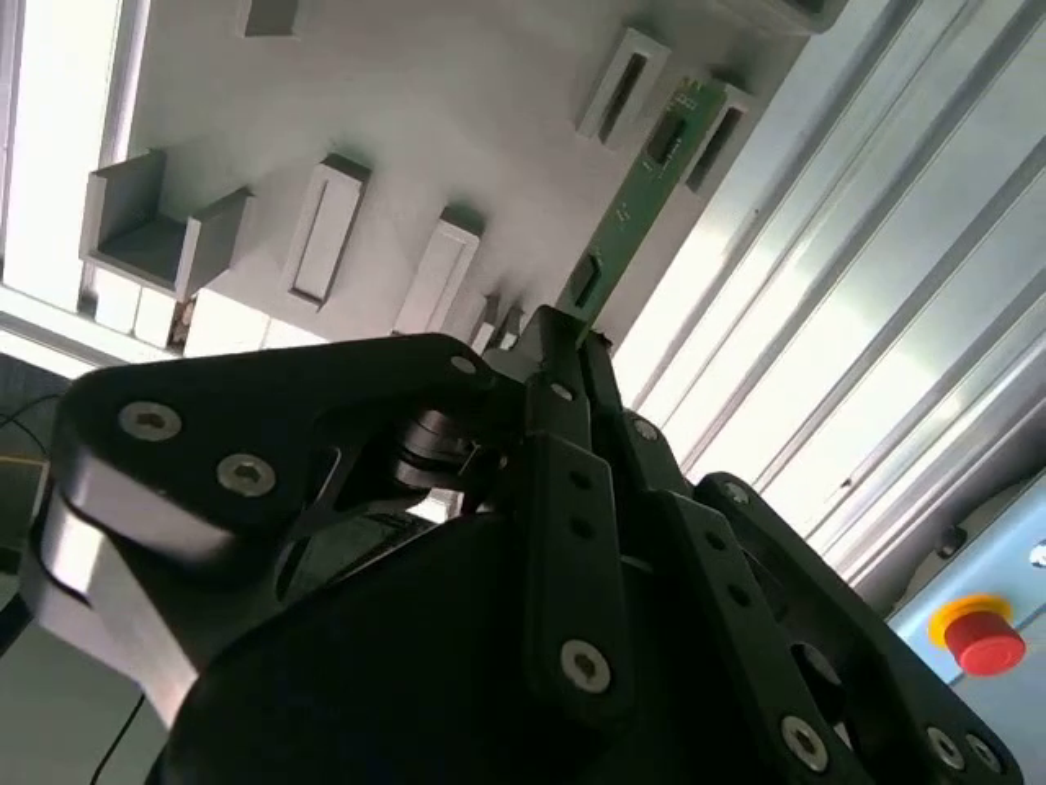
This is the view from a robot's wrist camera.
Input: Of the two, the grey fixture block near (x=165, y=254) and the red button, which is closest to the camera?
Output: the grey fixture block
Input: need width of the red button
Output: approx. 2.8 centimeters
